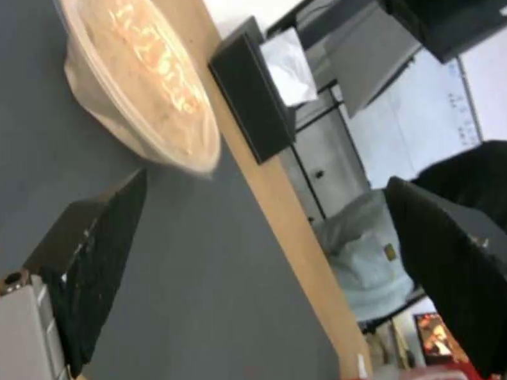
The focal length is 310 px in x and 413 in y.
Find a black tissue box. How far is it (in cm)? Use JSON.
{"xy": [252, 106], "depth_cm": 60.9}
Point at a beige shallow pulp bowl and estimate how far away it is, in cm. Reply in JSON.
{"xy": [140, 78], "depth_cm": 34.6}
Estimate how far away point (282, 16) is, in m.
0.679
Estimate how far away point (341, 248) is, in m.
1.328
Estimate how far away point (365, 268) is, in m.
1.275
